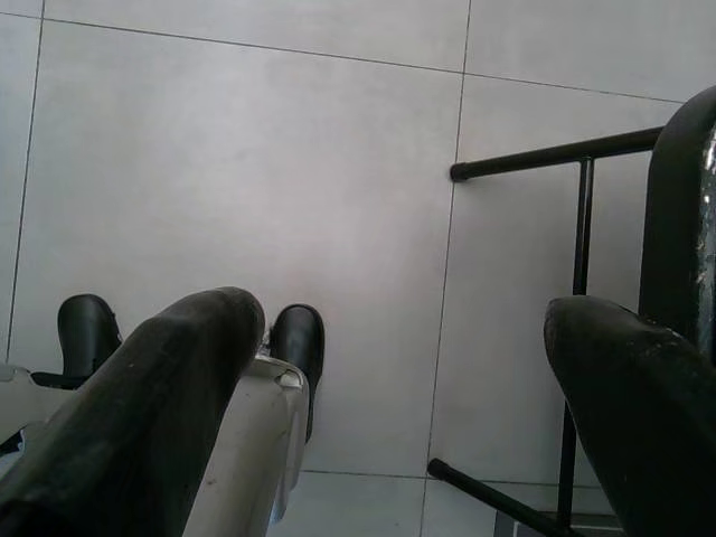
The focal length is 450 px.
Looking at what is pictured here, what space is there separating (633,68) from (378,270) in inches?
18.55

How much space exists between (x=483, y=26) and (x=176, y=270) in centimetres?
54.2

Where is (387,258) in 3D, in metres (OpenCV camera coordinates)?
(0.041, -0.006, 0.631)

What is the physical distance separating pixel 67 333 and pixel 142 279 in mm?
111

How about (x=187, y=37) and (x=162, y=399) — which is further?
(x=187, y=37)

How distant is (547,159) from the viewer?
1.593 feet

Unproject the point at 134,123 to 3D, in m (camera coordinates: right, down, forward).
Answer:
(-0.294, -0.184, 0.595)

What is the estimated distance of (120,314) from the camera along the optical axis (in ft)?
1.98

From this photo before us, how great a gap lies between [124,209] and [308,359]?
0.31 meters

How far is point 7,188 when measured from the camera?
23.07 inches

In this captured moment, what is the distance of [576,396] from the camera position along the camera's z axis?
86 mm

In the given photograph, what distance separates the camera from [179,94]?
0.60m

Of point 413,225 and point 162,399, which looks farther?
point 413,225

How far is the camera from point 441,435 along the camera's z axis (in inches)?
25.31

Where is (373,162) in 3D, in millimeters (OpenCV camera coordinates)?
(21, -139, 626)

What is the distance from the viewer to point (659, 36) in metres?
0.65

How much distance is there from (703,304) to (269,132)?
51.6 centimetres

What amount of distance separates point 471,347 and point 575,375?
1.880 feet

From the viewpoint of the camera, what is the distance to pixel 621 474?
0.243ft

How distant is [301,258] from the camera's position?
0.62 meters

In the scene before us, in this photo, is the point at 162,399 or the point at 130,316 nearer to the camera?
the point at 162,399
